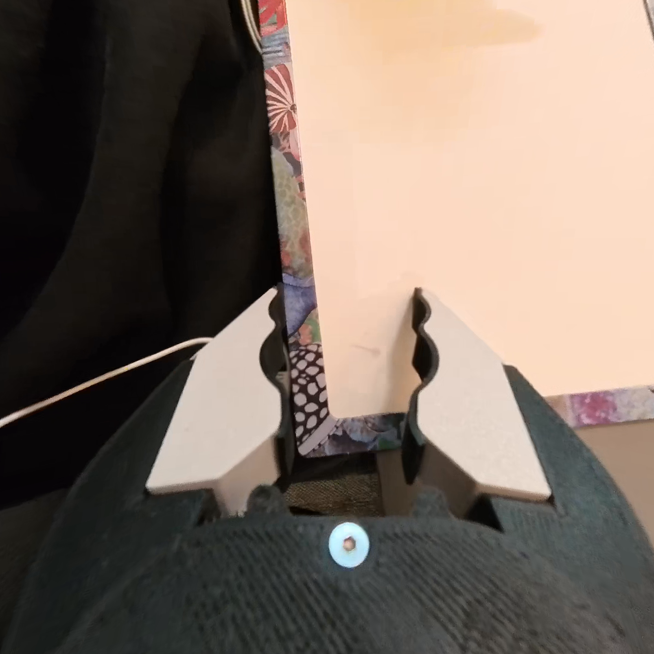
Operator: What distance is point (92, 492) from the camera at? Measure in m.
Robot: 0.065 meters or so.
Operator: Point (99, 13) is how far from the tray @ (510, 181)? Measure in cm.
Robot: They're about 18.0 centimeters apart.
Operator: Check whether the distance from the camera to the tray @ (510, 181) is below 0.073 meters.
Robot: no
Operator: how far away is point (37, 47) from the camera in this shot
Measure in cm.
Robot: Close to 11.4 centimeters.
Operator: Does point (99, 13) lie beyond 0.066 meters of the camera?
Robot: yes
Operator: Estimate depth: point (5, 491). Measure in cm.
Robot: It's about 15.0 centimeters away.
